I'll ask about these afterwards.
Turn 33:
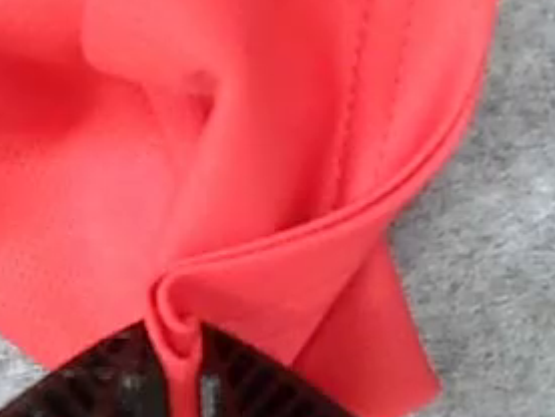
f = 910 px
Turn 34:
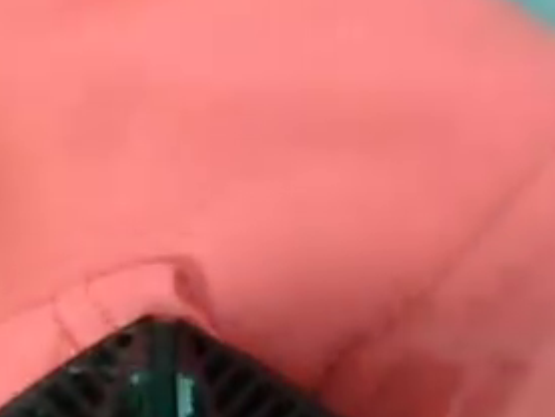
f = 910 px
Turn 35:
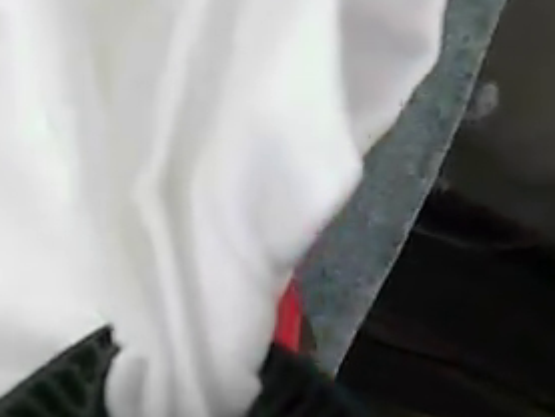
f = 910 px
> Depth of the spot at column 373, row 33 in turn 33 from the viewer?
141mm
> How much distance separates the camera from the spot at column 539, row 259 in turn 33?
165mm
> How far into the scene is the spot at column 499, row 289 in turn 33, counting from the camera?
168mm
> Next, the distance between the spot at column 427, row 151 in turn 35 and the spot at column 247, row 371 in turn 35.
146mm
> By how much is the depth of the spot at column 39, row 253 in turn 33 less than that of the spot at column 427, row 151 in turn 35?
99mm
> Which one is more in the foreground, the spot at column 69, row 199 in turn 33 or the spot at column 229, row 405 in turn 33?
the spot at column 229, row 405 in turn 33
